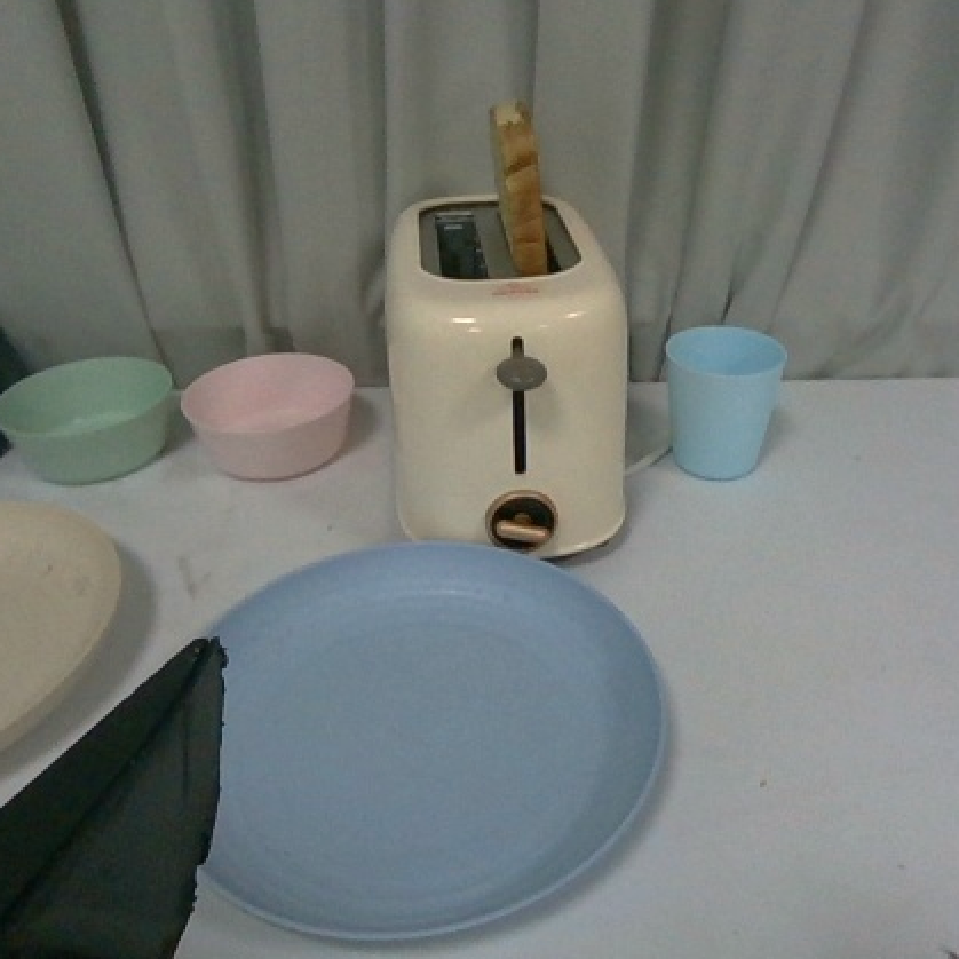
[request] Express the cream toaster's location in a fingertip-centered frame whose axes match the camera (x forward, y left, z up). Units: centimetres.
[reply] [34.5, -0.3, 6.1]
